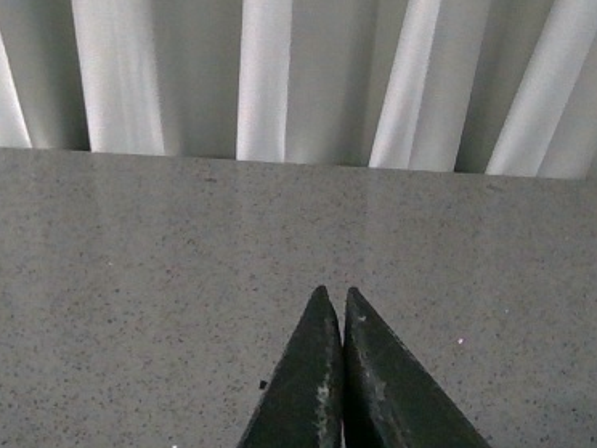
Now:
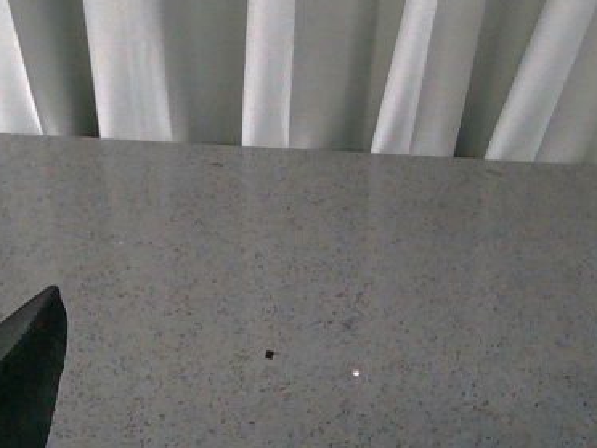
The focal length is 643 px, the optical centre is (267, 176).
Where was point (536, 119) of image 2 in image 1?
[539, 134]
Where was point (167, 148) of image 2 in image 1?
[160, 162]
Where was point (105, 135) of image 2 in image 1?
[95, 149]
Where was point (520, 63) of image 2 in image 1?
[523, 76]
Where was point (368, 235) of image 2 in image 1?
[366, 255]
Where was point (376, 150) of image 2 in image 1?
[374, 164]
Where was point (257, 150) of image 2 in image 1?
[252, 164]
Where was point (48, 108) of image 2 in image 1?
[37, 120]
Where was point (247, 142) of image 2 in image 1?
[242, 156]
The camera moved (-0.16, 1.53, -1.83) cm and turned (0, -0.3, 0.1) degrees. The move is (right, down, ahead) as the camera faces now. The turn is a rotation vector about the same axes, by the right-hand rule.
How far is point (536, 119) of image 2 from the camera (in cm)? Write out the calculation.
Match in image 1: (539, 134)
Lens distortion: small
With the camera's turn undone = (539, 134) rotated by (0, 0.3, -0.1) degrees = (543, 133)
Disparity in y = 133 - 119 = 14 px
Pixels from centre = 133 - 176 = -43 px
Depth = (focal length * move down - pixels from centre * move ahead) / disparity = (643 * 1.53 - (-43) * (-1.83)) / 14 = (983.79 - 78.69) / 14 = 905.1 / 14 = 64.7 cm
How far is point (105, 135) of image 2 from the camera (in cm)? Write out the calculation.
Match in image 1: (95, 149)
Lens distortion: small
With the camera's turn undone = (95, 149) rotated by (0, 0.3, -0.1) degrees = (99, 149)
Disparity in y = 149 - 135 = 14 px
Pixels from centre = 149 - 176 = -27 px
Depth = (focal length * move down - pixels from centre * move ahead) / disparity = (643 * 1.53 - (-27) * (-1.83)) / 14 = (983.79 - 49.41) / 14 = 934.38 / 14 = 66.7 cm
